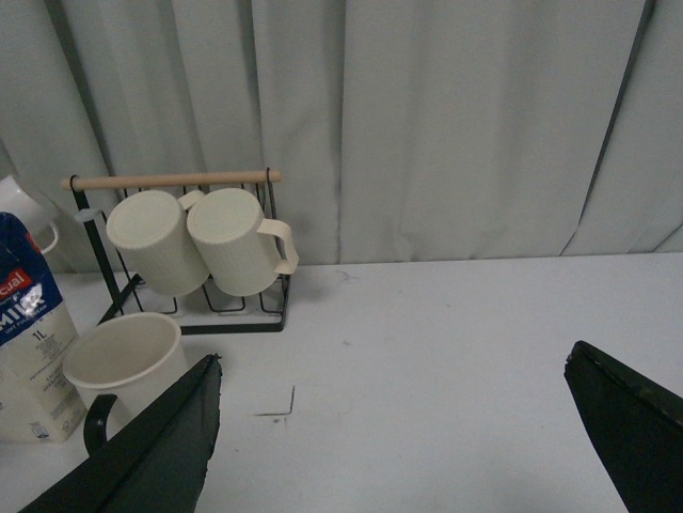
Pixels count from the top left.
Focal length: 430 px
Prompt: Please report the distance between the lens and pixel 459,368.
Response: 44.8 centimetres

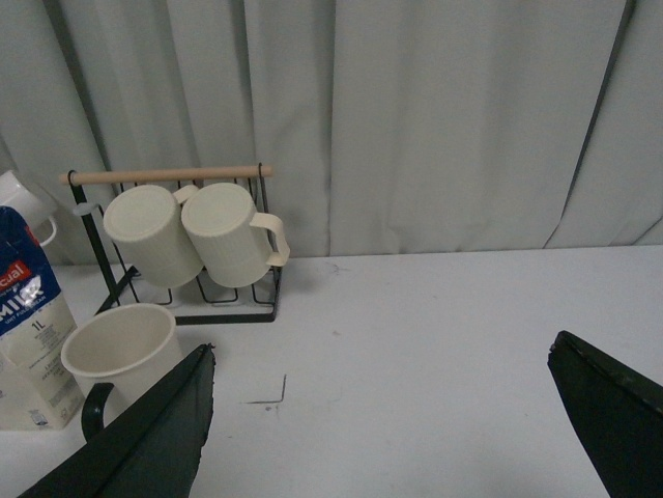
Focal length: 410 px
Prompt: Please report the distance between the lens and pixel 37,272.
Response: 34.0 centimetres

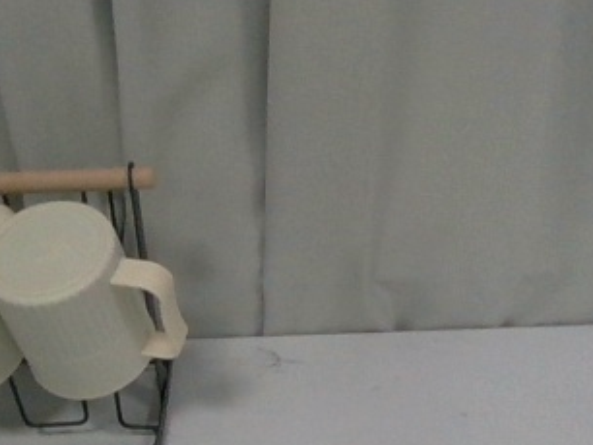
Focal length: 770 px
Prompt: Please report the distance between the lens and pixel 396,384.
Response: 55.8 centimetres

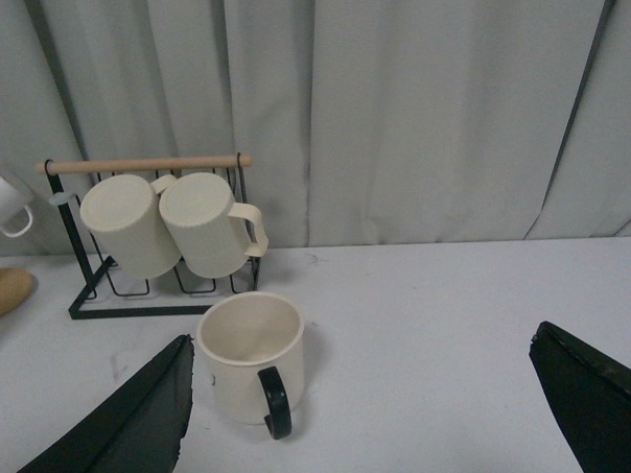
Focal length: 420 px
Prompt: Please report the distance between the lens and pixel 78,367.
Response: 43.1 centimetres

